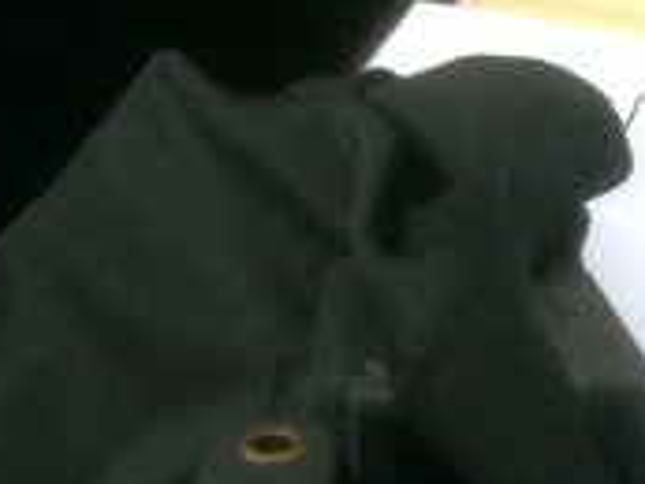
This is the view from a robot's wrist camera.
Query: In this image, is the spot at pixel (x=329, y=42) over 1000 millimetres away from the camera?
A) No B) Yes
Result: B
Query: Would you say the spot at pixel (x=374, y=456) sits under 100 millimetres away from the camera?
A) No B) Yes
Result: B
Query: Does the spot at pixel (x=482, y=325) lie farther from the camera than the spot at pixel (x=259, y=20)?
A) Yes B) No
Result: B
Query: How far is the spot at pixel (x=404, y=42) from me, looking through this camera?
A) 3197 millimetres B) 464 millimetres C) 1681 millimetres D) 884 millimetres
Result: B
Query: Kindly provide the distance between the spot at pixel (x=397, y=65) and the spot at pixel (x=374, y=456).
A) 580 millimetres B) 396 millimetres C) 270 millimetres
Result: B
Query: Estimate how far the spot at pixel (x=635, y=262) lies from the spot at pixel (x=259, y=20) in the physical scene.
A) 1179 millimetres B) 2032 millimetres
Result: A
